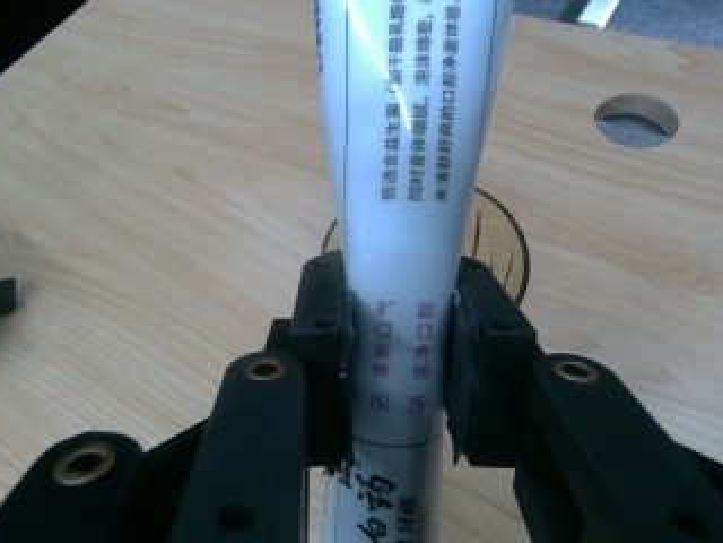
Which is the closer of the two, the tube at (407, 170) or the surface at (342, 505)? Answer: The tube at (407, 170)
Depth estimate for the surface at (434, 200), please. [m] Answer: Roughly 0.078 meters
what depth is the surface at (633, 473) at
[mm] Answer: Roughly 53 millimeters
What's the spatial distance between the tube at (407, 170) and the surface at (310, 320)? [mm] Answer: Roughly 28 millimeters
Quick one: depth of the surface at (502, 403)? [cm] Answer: Roughly 7.9 centimeters
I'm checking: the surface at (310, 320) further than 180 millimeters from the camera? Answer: Nope
